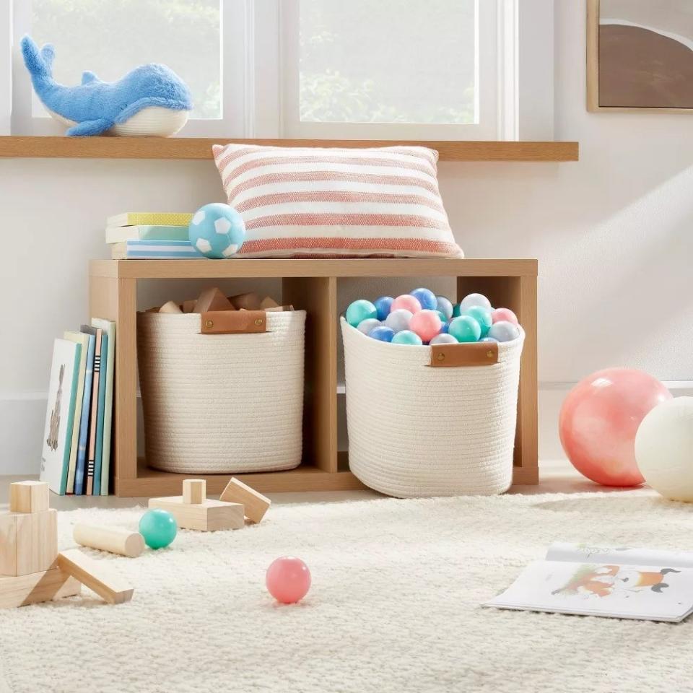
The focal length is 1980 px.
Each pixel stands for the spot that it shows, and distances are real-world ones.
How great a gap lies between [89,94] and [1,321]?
58cm

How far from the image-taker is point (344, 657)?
2152mm

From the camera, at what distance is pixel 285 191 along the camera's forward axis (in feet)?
14.4

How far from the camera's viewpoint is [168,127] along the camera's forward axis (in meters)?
4.79

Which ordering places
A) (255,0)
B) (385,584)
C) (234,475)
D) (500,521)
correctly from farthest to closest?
(255,0) → (234,475) → (500,521) → (385,584)

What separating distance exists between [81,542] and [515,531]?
746 millimetres

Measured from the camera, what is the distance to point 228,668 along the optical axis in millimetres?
2094

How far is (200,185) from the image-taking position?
16.1 feet

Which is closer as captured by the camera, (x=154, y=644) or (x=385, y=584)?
(x=154, y=644)

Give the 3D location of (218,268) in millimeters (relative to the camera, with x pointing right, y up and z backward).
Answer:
(-263, 161, -4055)

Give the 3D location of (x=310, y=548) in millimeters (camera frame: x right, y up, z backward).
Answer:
(-57, -319, -3126)

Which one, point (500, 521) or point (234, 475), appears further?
point (234, 475)

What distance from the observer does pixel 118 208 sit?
15.8ft

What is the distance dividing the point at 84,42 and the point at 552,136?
1.23m

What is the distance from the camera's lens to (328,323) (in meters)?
4.20

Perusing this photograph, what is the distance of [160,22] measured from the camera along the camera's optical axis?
5030 millimetres

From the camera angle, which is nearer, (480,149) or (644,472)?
(644,472)

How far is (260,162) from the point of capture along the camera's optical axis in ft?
14.8

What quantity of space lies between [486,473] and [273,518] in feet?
1.95

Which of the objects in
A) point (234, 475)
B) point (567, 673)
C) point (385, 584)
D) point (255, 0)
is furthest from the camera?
point (255, 0)

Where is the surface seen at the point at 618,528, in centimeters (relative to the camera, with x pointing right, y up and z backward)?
(47, -31, -341)

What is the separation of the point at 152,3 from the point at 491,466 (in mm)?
1712

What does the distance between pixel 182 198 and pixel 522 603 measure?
8.40 feet
